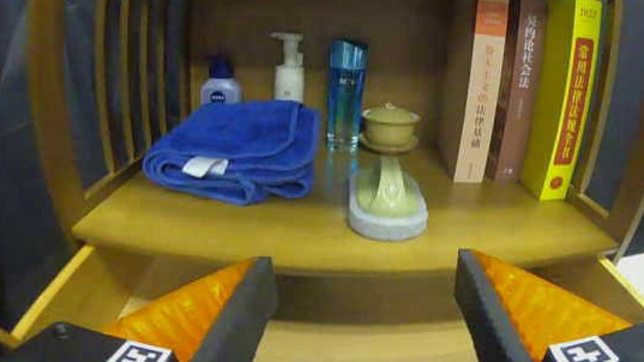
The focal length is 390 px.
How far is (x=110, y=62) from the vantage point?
36.0 cm

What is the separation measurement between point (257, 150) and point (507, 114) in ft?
1.005

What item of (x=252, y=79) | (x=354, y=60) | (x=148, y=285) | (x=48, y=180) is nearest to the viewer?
(x=48, y=180)

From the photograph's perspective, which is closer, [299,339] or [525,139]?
[299,339]

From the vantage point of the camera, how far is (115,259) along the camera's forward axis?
0.381m

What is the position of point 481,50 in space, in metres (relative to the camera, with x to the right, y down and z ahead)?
(0.186, -0.169, 0.406)

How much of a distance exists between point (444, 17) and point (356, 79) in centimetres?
18.8

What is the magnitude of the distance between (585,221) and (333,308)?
0.993ft

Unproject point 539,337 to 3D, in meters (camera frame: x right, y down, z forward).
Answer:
(0.055, 0.052, 0.086)

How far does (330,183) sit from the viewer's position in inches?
18.59

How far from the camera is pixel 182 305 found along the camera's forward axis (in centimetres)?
11.7

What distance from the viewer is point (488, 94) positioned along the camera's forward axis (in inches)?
16.87

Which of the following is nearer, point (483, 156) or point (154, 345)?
point (154, 345)

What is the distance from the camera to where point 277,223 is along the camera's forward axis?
381 mm

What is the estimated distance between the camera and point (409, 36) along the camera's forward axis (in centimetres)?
55.6

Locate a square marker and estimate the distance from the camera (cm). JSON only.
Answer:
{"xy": [137, 359], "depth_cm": 7.6}

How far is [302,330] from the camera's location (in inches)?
15.55

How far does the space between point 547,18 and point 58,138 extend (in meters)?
0.549
